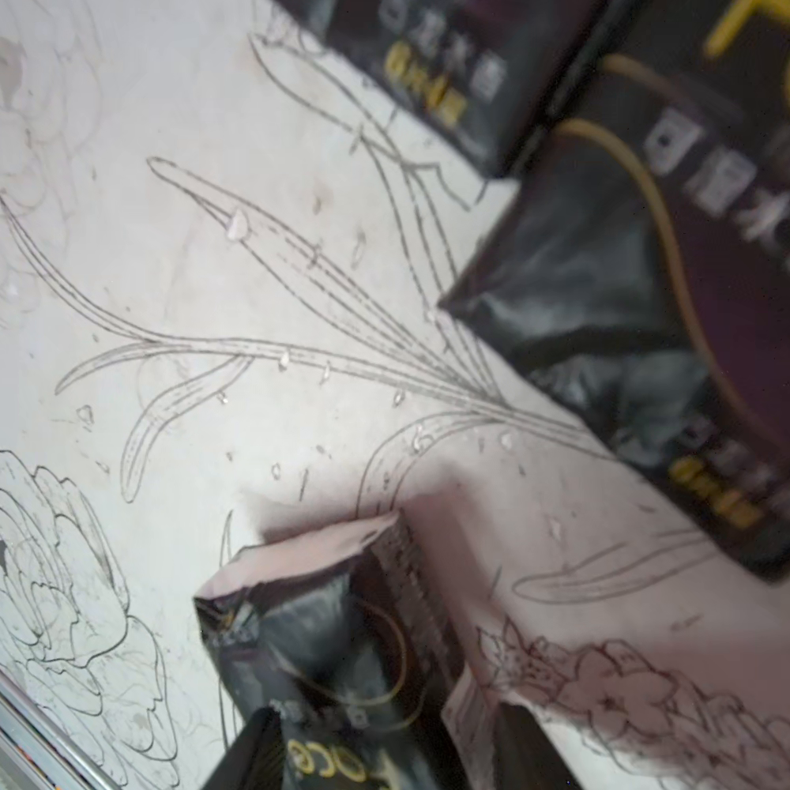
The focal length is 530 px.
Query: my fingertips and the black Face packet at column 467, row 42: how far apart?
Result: I estimate 9.7 centimeters.
